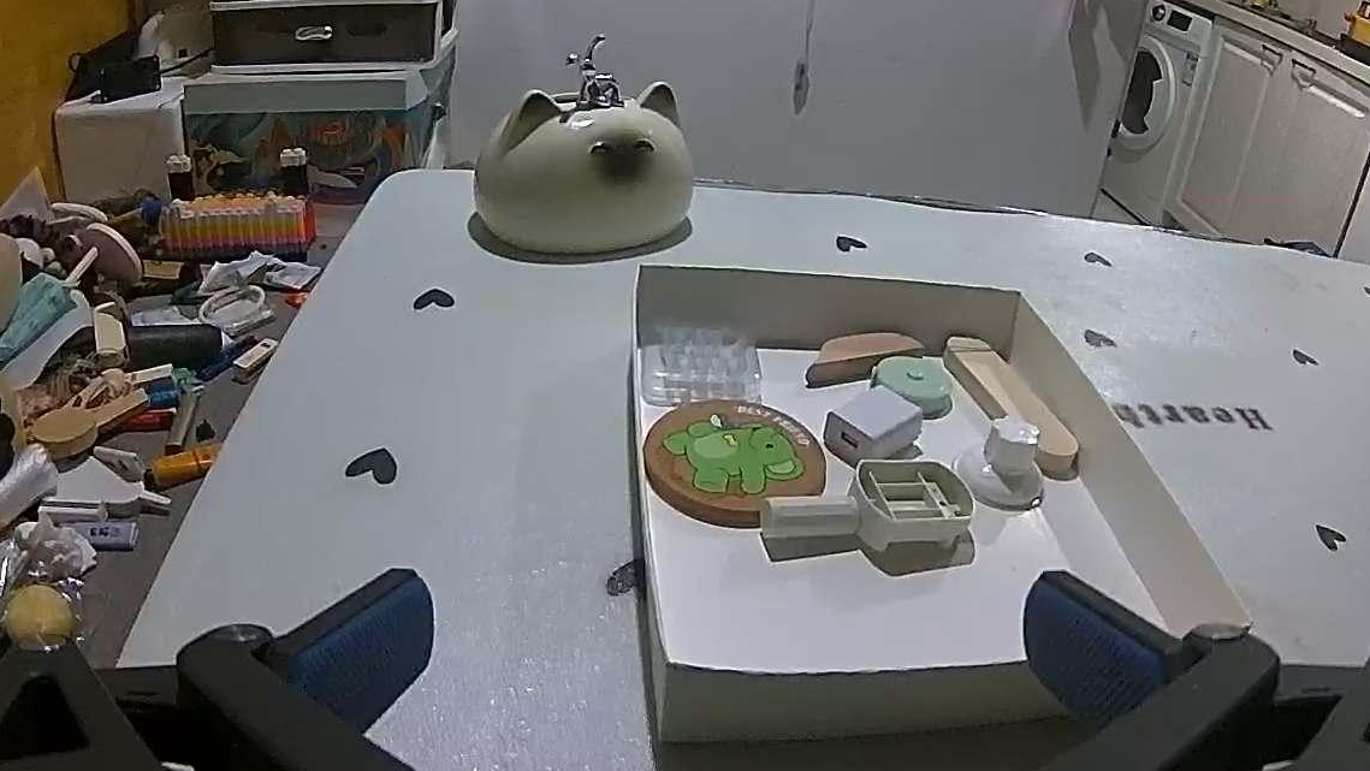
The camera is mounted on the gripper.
Q: How far off is the green frog design located at (734, 461) from the pale green rectangular holder located at (912, 503) (inches)?
A: Straight line: 3.7 in.
Q: What distance is the shallow white cardboard tray located at (1116, 443) from the camera at (inches)?
A: Close to 18.3 in.
Q: the depth at the saucer located at (1008, 461) (inches)?
A: 18.3 in.
Q: Based on this photo, what's the distance between the cream cat-shaped ceramic dish located at (587, 196) and the mint-green round disc located at (912, 383) (inches)?
A: It comes to 10.5 in.
Q: Width of the white square charger block located at (872, 427) please. [inches]
A: The white square charger block located at (872, 427): about 2.0 in.
Q: Between the white square charger block located at (872, 427) and the saucer located at (1008, 461), what's the distance (inches)?
A: Straight line: 3.0 in.
